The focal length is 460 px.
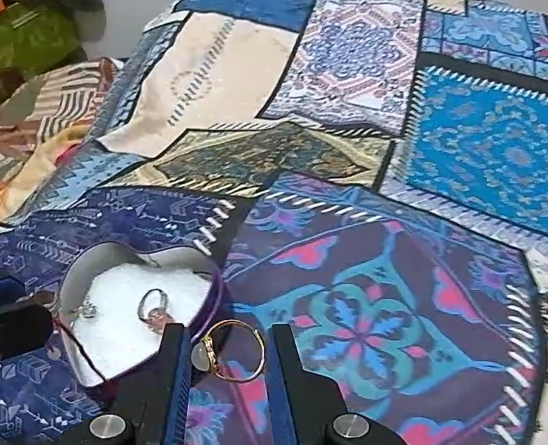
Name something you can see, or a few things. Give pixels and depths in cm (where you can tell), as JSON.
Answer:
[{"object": "gold ring", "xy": [232, 348]}, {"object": "open heart-shaped box", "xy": [214, 287], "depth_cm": 24.1}, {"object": "small earring", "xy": [86, 309], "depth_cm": 25.3}]

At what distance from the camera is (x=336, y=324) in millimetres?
241

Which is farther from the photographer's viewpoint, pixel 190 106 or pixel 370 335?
pixel 190 106

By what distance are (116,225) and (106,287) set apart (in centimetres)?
6.6

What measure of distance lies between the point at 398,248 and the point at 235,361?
0.121 m

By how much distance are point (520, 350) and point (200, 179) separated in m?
0.254

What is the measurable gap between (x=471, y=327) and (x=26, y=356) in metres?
0.270

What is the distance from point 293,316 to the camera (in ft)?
0.809

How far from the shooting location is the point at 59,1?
1.445 m

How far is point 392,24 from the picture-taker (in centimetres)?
60.0

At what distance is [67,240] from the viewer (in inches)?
12.53

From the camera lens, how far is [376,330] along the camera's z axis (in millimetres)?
237

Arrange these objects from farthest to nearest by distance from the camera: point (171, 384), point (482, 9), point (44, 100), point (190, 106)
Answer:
point (44, 100)
point (482, 9)
point (190, 106)
point (171, 384)

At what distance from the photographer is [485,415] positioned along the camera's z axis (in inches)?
7.83

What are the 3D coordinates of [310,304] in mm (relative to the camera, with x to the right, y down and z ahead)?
(21, 45, 250)

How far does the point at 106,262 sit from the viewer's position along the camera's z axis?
0.275 meters

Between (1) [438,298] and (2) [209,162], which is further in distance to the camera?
(2) [209,162]

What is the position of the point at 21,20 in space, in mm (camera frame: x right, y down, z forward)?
(-880, -735, 1339)
